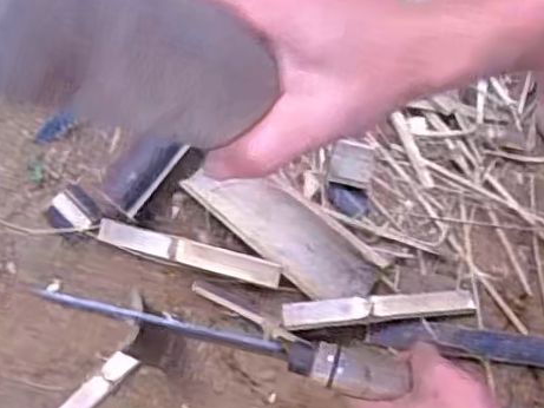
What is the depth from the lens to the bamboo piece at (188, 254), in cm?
78.5
